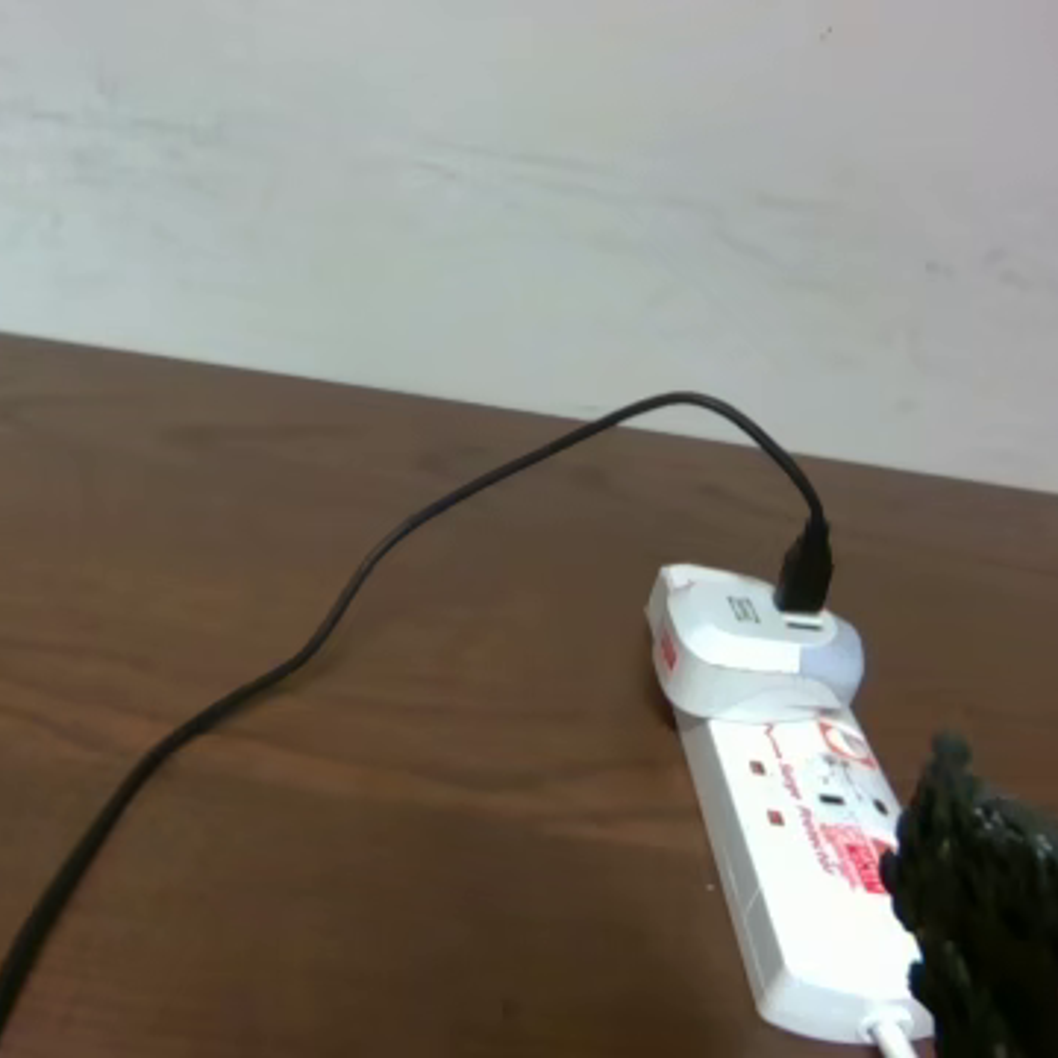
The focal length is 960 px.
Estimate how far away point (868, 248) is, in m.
0.56
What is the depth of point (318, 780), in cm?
32.5
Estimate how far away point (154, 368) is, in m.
0.60
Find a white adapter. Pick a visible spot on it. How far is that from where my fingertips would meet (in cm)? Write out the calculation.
Where the fingertips would meet: at (397, 874), depth ≈ 9.5 cm
White adapter: at (756, 665), depth ≈ 33.1 cm
Forward = object depth − fingertip depth = 33.1 − 9.5 = 23.6 cm
Right of the fingertips ≈ 12.5 cm
Down from the fingertips ≈ 1.4 cm
Total distance = √(forward² + right² + down²) = √(23.6² + 12.5² + 1.4²) = 26.7 cm
